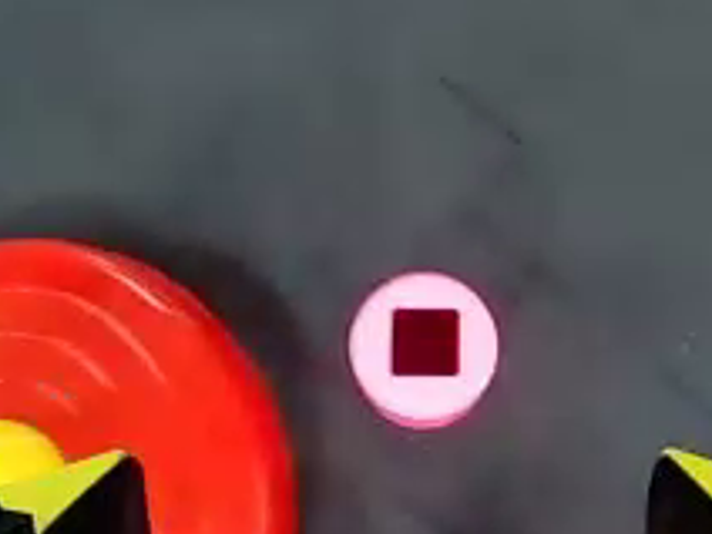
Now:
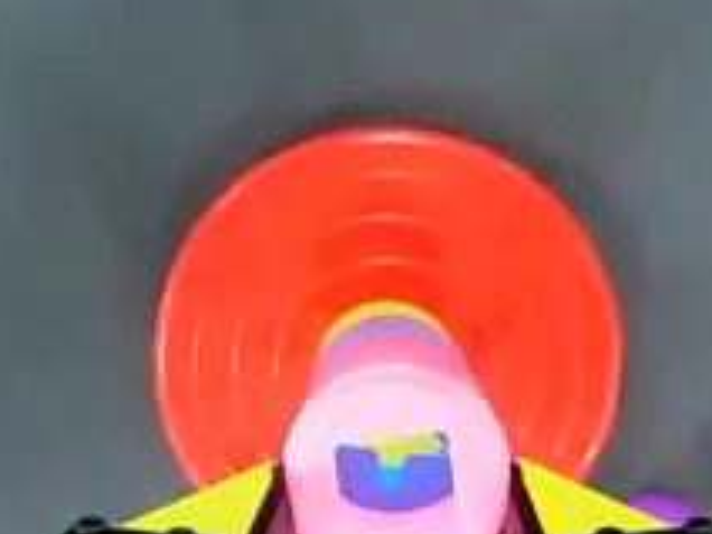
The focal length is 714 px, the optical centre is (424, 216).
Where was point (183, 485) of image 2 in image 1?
out of view
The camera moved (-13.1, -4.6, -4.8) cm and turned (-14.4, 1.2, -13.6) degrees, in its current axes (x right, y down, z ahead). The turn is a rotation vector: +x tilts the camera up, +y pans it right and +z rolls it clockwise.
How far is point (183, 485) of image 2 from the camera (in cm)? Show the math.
Match in image 1: out of view, so can't triangulate
Depth ≈ 25.5 cm
